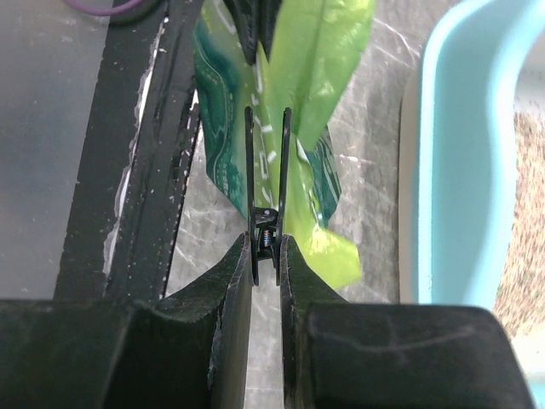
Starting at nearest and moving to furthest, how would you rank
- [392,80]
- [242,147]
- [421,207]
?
[242,147]
[421,207]
[392,80]

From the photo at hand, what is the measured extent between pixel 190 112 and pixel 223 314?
0.35m

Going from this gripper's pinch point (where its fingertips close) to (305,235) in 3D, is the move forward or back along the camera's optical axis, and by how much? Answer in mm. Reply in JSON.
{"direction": "forward", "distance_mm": 60}

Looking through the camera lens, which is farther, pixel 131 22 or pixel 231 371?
pixel 131 22

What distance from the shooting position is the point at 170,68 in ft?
1.25

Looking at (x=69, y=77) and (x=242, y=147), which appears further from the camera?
(x=69, y=77)

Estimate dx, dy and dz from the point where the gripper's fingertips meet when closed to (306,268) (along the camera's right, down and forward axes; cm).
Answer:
(1.4, 0.2, -4.5)

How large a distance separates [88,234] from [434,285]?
357 mm

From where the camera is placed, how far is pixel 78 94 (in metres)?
0.37

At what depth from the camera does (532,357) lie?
0.42 m

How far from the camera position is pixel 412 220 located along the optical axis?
321 mm

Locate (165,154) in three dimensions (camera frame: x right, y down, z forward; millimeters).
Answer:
(-128, -55, 378)

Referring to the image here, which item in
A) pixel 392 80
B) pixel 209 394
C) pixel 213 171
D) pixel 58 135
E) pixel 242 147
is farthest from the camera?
pixel 392 80

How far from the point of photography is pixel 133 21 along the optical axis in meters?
0.37

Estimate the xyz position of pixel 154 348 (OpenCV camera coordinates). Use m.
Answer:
(-0.016, 0.018, 0.042)

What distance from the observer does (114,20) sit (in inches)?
14.59

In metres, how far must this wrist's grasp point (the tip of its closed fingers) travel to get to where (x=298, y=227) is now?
0.06

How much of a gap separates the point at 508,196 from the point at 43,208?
1.453 feet

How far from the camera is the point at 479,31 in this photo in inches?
10.78

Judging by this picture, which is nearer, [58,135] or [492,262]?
[492,262]

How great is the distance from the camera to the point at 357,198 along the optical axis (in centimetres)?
40.2

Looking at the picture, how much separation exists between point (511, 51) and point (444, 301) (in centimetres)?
20.1

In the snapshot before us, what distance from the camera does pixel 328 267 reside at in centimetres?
21.1

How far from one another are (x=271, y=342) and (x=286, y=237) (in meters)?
0.29

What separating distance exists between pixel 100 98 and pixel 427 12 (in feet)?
1.33

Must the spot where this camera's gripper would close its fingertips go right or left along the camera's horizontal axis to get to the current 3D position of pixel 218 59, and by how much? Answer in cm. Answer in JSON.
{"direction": "left", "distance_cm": 4.0}

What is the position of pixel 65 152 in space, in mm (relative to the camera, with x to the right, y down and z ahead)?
(-234, -55, 364)
